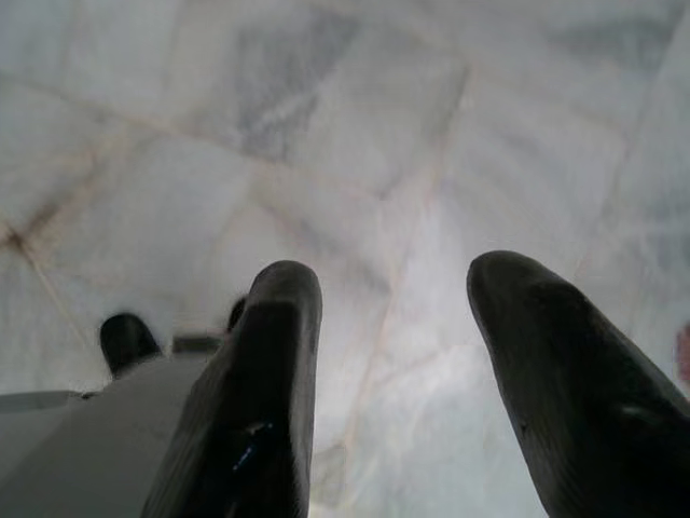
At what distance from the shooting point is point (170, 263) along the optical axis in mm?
619

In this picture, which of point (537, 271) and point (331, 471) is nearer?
point (537, 271)

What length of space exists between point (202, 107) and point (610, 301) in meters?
0.69

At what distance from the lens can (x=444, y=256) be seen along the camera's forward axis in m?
0.65

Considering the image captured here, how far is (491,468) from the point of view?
2.147 feet

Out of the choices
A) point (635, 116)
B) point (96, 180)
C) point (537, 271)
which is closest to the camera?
point (537, 271)

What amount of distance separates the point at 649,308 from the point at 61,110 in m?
0.93

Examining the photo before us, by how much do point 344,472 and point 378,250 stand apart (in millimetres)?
335

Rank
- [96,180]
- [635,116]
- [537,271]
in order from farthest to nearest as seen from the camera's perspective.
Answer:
1. [635,116]
2. [96,180]
3. [537,271]

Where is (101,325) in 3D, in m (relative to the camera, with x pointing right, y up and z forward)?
(-0.344, -0.101, 0.609)

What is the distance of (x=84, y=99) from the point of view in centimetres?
61.6

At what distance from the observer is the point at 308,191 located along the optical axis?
2.087ft

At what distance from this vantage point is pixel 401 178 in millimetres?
644

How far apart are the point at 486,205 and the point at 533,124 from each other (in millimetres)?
146

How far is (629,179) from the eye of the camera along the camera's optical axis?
26.51 inches

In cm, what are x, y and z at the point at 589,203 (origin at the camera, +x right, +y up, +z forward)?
(38.1, 7.9, 66.8)

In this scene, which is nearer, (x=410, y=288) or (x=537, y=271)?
(x=537, y=271)

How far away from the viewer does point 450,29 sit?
0.65 meters

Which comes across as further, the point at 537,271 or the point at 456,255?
the point at 456,255

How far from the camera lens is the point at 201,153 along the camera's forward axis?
626mm

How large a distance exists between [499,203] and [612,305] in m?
0.24

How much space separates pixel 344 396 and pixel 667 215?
583mm

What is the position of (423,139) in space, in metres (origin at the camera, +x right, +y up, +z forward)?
(0.118, 0.171, 0.648)
